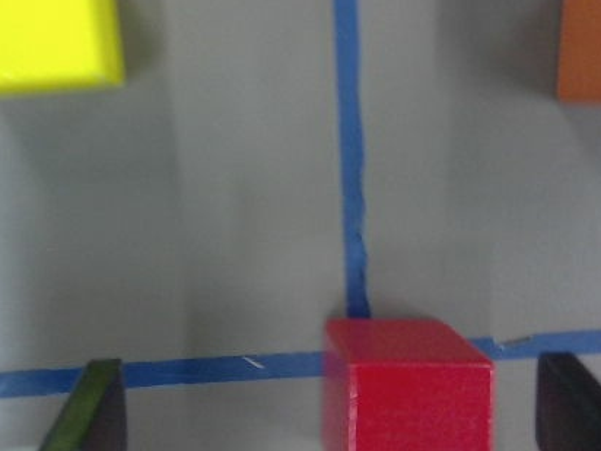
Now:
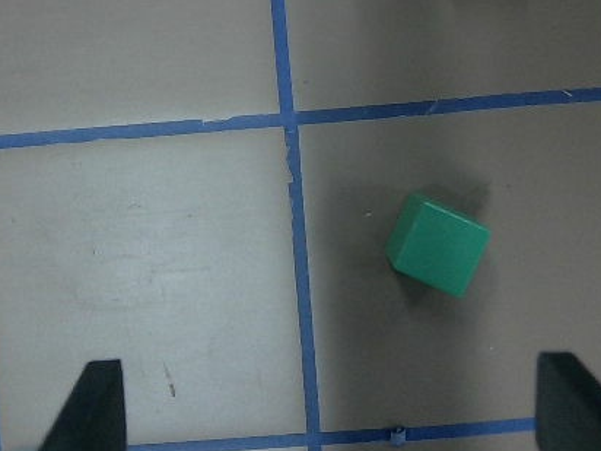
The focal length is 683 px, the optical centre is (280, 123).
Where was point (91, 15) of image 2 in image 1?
out of view
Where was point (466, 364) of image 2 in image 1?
out of view
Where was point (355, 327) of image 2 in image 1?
out of view
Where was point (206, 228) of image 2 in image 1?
out of view
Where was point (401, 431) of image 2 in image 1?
out of view
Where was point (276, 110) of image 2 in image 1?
out of view
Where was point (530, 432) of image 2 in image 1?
out of view
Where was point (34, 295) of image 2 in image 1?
out of view
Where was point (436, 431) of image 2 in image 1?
out of view
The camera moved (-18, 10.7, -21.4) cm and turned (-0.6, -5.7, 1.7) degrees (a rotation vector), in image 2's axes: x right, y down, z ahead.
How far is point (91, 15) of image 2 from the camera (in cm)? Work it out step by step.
Match in image 1: out of view, so can't triangulate
Depth by eye ≈ 47.5 cm
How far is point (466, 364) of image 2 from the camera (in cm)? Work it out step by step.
Match in image 1: out of view, so can't triangulate
Depth by eye ≈ 49.6 cm
